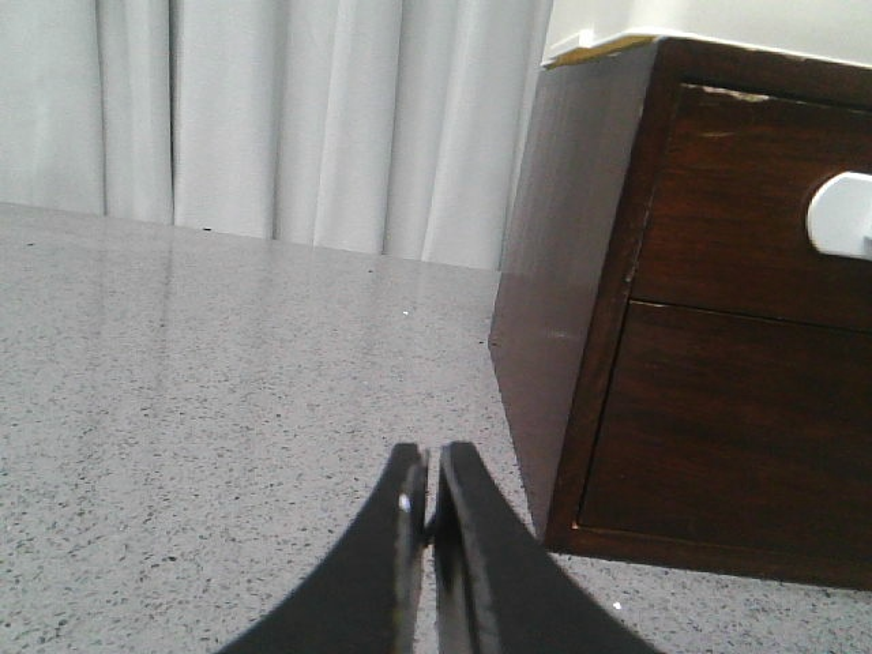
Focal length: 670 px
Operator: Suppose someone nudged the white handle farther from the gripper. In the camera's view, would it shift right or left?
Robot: right
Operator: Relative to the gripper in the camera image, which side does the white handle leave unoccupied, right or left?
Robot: left
